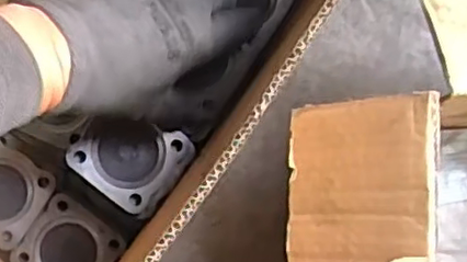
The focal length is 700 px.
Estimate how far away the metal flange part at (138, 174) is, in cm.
50.0
